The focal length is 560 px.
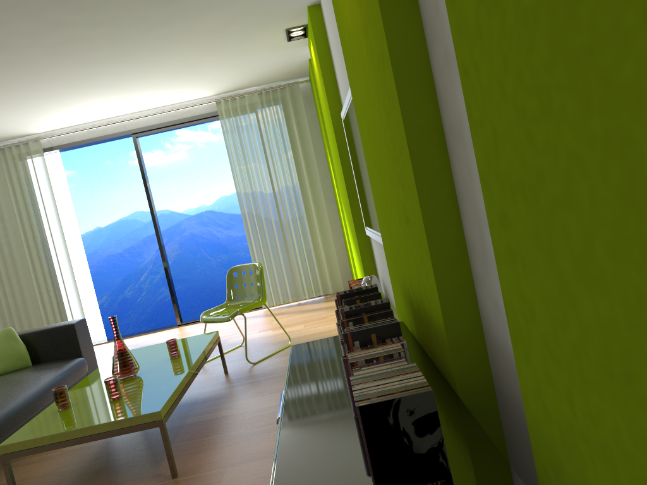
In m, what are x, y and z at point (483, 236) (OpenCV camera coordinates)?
(0.38, -0.01, 1.34)

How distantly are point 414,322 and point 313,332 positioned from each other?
311 cm

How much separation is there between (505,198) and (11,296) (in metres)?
7.22

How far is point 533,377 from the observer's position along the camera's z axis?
872mm

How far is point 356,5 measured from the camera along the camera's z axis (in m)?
1.85

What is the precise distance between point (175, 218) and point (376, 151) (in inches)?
448

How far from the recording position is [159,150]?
12.8 m

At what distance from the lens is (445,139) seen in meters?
1.49

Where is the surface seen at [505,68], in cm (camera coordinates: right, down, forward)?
(23, -22, 72)

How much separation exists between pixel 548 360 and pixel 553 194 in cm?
27

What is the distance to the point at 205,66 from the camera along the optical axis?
531cm

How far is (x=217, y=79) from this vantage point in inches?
232

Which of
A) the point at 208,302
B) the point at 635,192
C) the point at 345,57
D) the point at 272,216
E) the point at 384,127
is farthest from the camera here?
the point at 208,302

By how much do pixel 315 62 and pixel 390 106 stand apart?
3361mm

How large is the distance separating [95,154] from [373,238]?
1034cm

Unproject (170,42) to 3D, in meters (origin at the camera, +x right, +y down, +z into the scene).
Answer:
(-1.21, -1.58, 4.42)

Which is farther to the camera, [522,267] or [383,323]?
[383,323]

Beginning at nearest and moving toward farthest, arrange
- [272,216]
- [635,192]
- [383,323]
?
[635,192] < [383,323] < [272,216]

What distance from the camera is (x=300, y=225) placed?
6741mm

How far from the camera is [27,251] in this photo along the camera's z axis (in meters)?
6.74

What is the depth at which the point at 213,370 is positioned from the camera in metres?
4.59

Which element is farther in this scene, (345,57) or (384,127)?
(345,57)

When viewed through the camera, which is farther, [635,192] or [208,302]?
[208,302]
